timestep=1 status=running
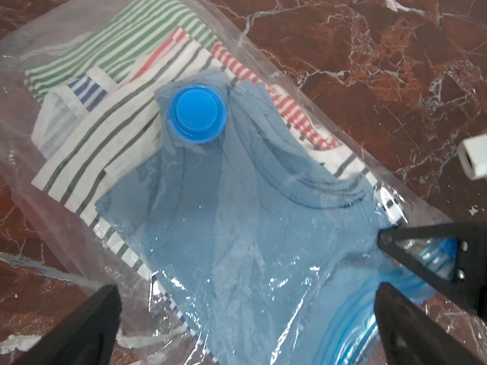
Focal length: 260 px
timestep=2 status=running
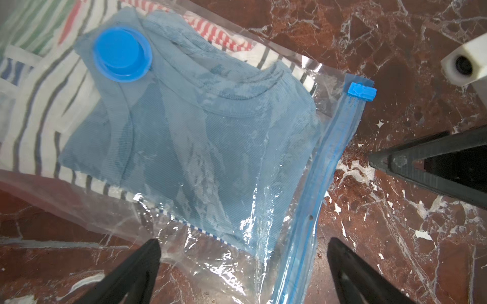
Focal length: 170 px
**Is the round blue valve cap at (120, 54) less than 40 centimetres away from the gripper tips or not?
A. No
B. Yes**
B. Yes

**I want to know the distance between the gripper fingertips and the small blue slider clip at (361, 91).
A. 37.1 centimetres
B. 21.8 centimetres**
B. 21.8 centimetres

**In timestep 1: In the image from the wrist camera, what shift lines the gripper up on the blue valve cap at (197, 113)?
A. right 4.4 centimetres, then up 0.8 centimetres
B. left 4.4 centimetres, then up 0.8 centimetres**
B. left 4.4 centimetres, then up 0.8 centimetres

